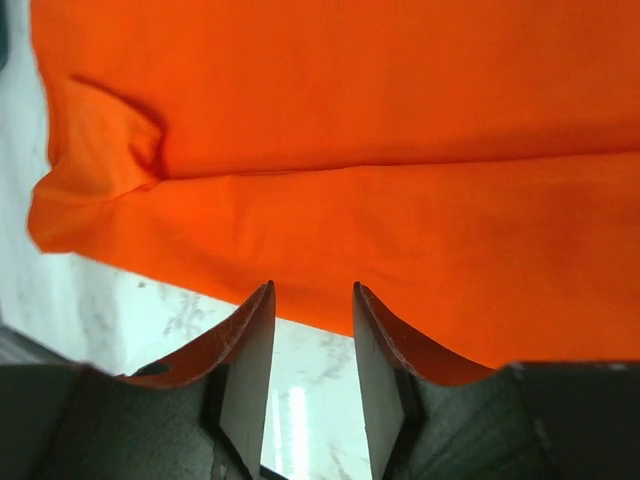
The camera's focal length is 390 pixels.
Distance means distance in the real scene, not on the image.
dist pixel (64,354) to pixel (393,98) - 21.6 inches.
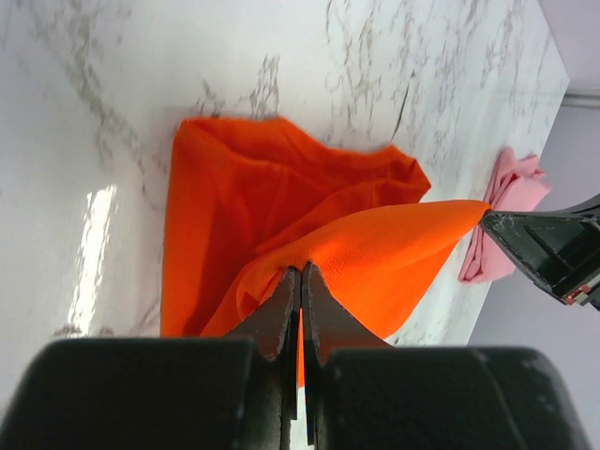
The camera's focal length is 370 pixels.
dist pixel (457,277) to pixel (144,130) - 21.1 inches.
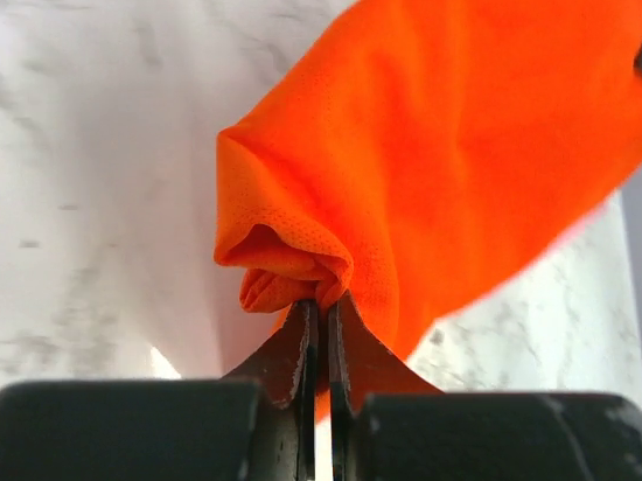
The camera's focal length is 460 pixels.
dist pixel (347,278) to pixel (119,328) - 5.4 inches.
